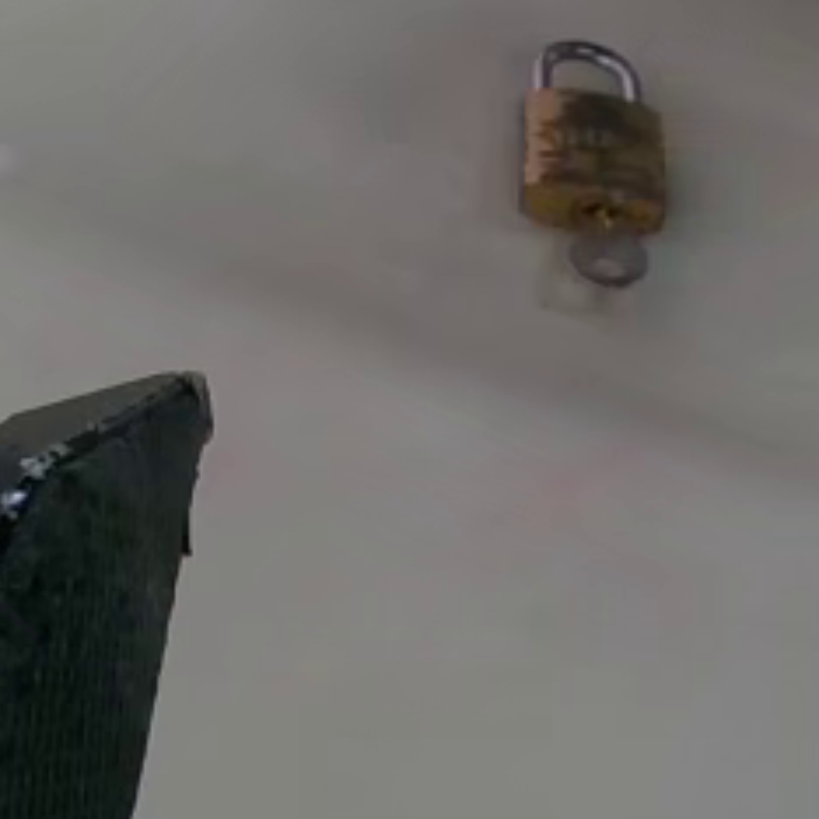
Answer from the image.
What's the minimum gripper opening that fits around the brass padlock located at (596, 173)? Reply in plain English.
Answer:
To grasp the brass padlock located at (596, 173), the gripper must open about 2.3 centimetres.
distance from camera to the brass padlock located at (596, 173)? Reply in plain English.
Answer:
The depth of the brass padlock located at (596, 173) is 21.4 centimetres.
